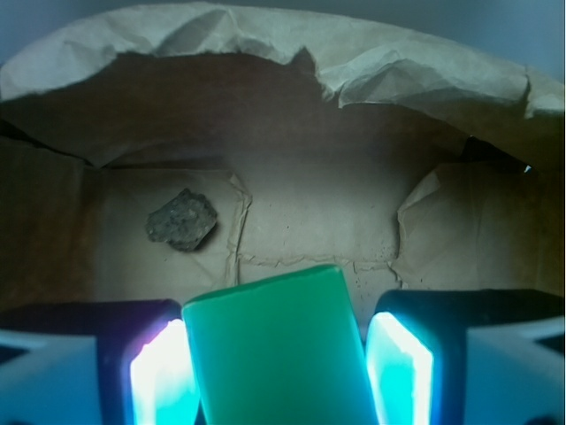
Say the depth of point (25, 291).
5.6 inches.
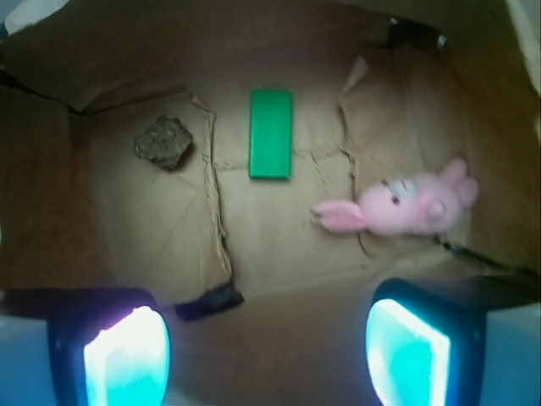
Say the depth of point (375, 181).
7.9 inches.
